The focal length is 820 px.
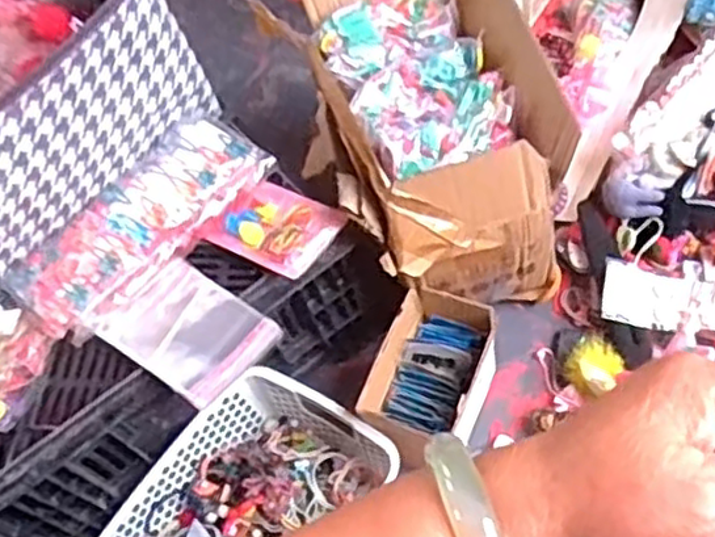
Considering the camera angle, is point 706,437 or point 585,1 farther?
point 585,1

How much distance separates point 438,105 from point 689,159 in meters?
0.288

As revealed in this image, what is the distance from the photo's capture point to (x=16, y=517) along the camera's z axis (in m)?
0.724

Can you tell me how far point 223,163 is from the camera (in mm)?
756

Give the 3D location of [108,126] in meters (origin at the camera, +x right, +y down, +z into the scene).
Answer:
(-0.201, -0.114, 0.741)

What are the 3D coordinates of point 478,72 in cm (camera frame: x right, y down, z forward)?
(11.6, -18.4, 79.5)

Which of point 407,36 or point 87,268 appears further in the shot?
point 407,36

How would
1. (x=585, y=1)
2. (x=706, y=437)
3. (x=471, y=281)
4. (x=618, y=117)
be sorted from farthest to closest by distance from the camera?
(x=585, y=1), (x=618, y=117), (x=471, y=281), (x=706, y=437)

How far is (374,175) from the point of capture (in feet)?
2.315

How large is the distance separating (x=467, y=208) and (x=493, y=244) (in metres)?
0.057

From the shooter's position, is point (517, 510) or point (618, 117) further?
point (618, 117)

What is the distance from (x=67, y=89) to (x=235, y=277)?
0.649ft

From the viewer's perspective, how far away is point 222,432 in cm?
82.3

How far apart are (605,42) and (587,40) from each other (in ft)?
0.080

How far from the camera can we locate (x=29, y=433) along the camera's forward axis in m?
0.718

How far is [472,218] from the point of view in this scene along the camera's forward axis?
0.719m

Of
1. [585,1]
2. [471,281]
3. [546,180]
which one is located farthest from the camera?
[585,1]

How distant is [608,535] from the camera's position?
0.748 feet

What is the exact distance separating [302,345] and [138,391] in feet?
0.598

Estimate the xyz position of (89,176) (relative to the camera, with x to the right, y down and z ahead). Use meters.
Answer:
(-0.223, -0.075, 0.761)

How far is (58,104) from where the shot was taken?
27.04 inches

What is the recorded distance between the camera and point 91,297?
2.385 feet

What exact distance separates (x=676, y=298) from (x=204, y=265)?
47.7 centimetres
